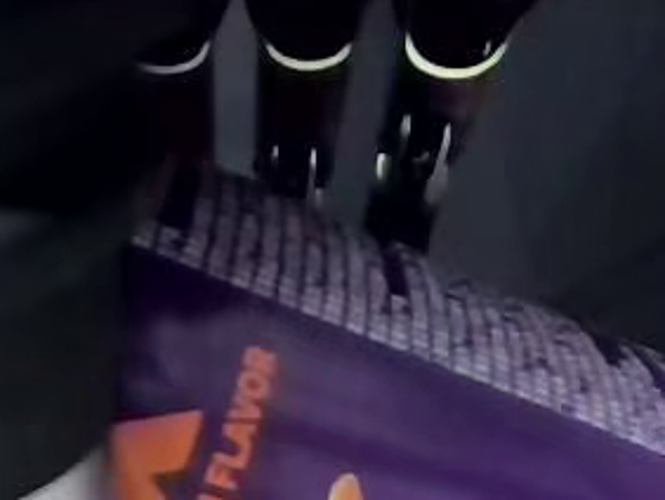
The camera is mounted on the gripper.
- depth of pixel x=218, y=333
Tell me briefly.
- Pixel x=218, y=333 appears at a camera distance of 8.0 cm.
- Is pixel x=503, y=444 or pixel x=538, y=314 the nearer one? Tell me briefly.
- Comparing pixel x=503, y=444 and pixel x=538, y=314, the smaller distance from the camera belongs to pixel x=503, y=444.
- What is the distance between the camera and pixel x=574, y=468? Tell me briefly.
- Measured from the camera, pixel x=574, y=468 is 9.6 cm away.
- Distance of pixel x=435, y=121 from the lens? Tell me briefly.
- In camera coordinates, pixel x=435, y=121 has a depth of 12.5 cm.
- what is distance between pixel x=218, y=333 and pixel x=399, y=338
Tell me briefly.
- A string stretched from pixel x=218, y=333 to pixel x=399, y=338 would measure 2.4 cm.
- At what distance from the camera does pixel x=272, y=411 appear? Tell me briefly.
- From the viewpoint of this photo, pixel x=272, y=411 is 8.1 cm away.
